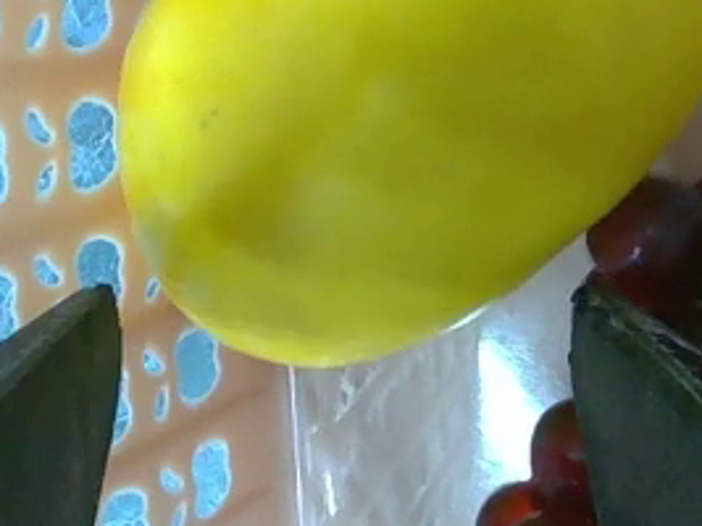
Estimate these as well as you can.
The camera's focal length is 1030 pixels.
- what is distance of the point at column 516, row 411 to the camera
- 0.192 metres
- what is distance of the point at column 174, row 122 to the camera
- 0.123 metres
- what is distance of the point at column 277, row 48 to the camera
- 0.114 metres
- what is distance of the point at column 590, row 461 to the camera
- 0.143 metres
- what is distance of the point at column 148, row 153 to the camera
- 0.127 metres
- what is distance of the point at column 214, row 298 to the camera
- 0.135 metres
